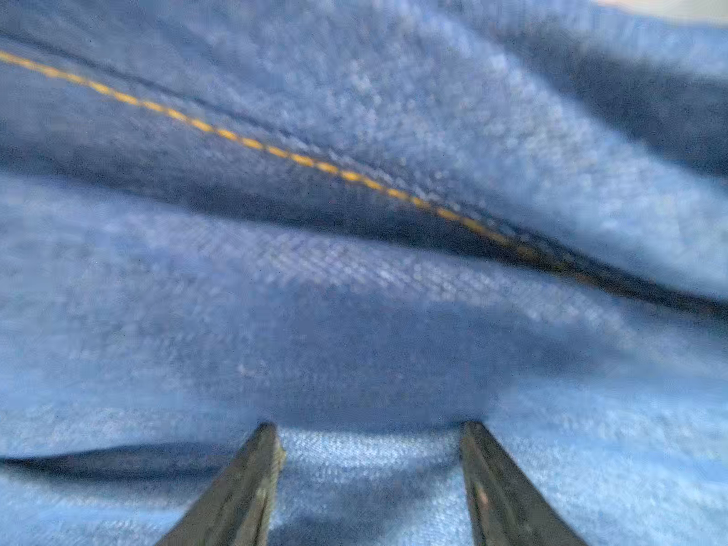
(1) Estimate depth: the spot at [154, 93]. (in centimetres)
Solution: 6.9 centimetres
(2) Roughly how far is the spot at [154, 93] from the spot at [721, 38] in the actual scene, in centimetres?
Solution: 12.0 centimetres
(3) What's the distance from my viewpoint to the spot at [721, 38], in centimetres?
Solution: 6.1 centimetres
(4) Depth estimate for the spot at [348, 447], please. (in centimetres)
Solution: 9.7 centimetres
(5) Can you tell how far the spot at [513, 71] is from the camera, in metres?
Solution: 0.063 metres
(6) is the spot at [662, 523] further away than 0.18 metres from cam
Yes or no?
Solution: No
